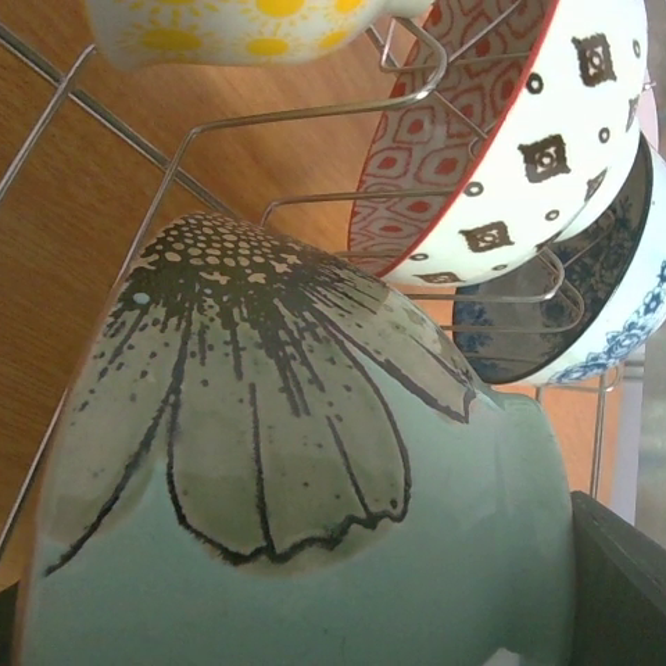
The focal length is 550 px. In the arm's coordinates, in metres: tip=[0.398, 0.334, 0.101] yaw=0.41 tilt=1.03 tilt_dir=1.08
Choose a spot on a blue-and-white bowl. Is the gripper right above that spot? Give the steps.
Blue-and-white bowl: at (629, 267)
Going straight down, the gripper lands at: (361, 522)
Gap right in the image ~ 0.105 m
Gap up in the image ~ 0.061 m
Image right, in the arm's axes = (cos(yaw), sin(yaw)) = (cos(0.41), sin(0.41)) = (0.917, 0.399)
Image up, in the arm's axes = (-sin(yaw), cos(yaw)) = (-0.399, 0.917)
Move = gap right * image right + gap up * image up = 0.105 * (0.917, 0.399) + 0.061 * (-0.399, 0.917) = (0.072, 0.098) m
Goal = tip + move = (0.398, 0.334) + (0.072, 0.098) = (0.470, 0.432) m
Distance to move = sqrt(0.072**2 + 0.098**2) = 0.122 m
Lined up (within 0.02 m)? 0.122 >= 0.02, so no
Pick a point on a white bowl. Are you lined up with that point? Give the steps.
White bowl: at (561, 104)
Going straight down, the gripper lands at: (361, 522)
Gap right in the image ~ 0.032 m
Gap up in the image ~ 0.082 m
Image right, in the arm's axes = (cos(yaw), sin(yaw)) = (cos(0.41), sin(0.41)) = (0.917, 0.399)
Image up, in the arm's axes = (-sin(yaw), cos(yaw)) = (-0.399, 0.917)
Move = gap right * image right + gap up * image up = 0.032 * (0.917, 0.399) + 0.082 * (-0.399, 0.917) = (-0.003, 0.088) m
Goal = tip + move = (0.398, 0.334) + (-0.003, 0.088) = (0.395, 0.422) m
Distance to move = sqrt((-0.003)**2 + 0.088**2) = 0.088 m
Lined up (within 0.02 m)? 0.088 >= 0.02, so no
